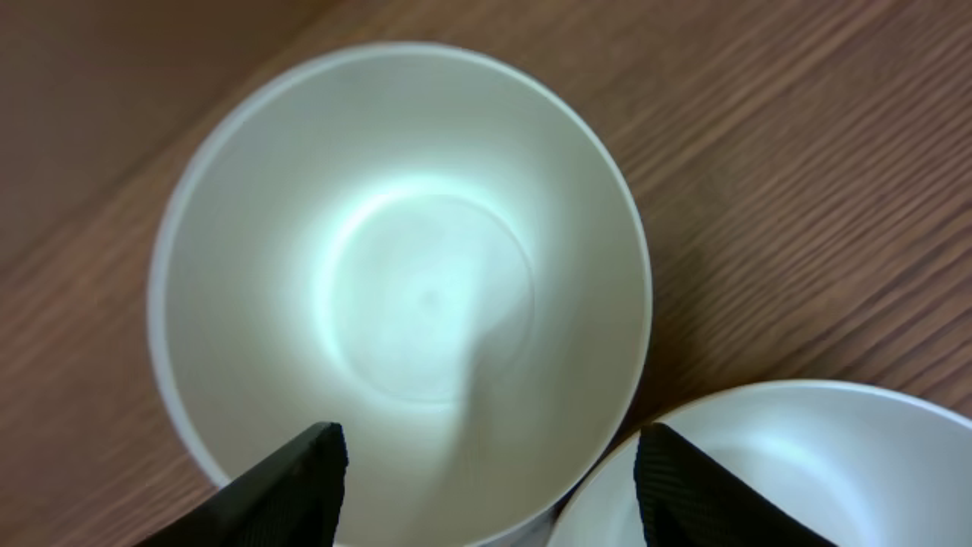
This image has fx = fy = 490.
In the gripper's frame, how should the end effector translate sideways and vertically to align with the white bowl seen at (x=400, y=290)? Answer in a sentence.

The gripper should go 3.8 cm left and 3.0 cm down.

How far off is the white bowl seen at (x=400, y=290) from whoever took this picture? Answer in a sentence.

It's 22.4 cm away.

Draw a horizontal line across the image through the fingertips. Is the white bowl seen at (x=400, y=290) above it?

Yes.

